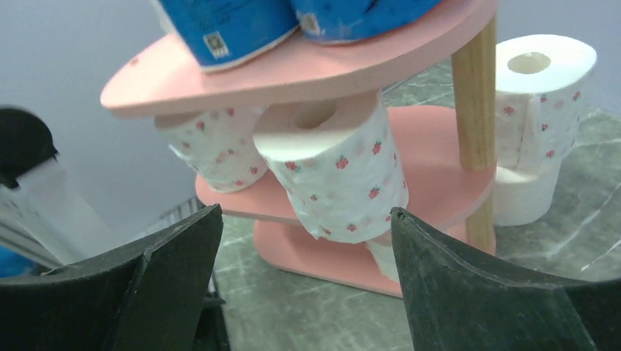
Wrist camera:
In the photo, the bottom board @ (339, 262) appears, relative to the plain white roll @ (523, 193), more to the left.
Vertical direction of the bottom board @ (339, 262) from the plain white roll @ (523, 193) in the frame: down
